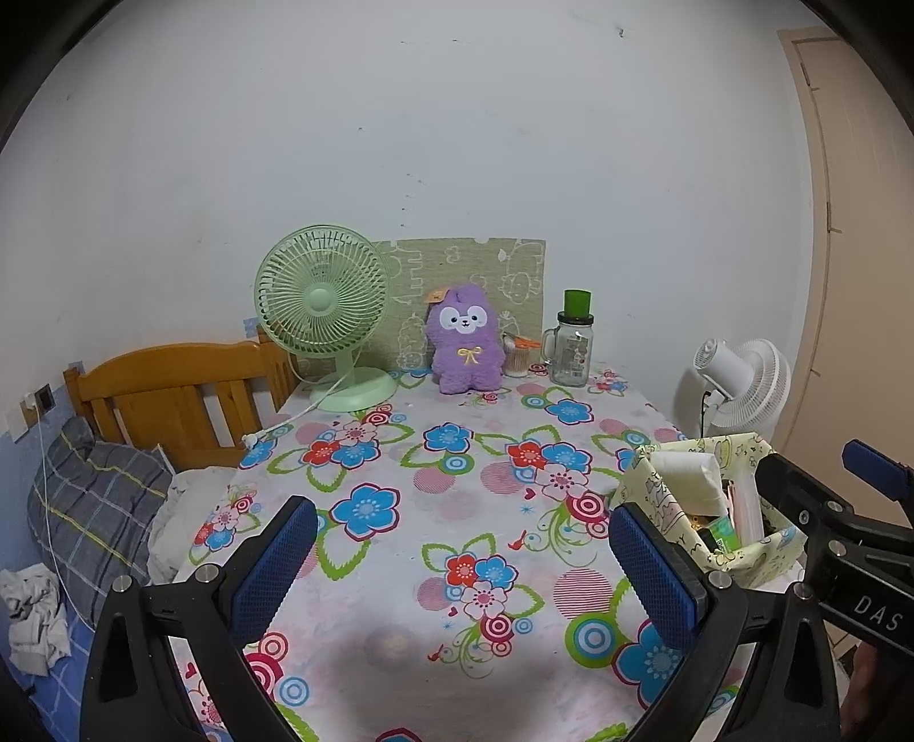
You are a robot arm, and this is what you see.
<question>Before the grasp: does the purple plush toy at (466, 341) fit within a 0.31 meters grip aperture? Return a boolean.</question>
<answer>True</answer>
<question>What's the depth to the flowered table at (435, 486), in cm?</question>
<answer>About 43.1 centimeters from the camera.</answer>
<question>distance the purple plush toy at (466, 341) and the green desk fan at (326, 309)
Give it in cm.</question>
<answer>About 26.9 centimeters apart.</answer>
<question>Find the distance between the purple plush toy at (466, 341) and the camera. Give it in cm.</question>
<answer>65.2 centimeters or so.</answer>
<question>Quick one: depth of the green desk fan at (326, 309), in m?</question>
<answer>That's 0.489 meters.</answer>
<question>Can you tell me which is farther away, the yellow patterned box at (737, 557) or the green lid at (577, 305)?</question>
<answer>The green lid is farther.</answer>
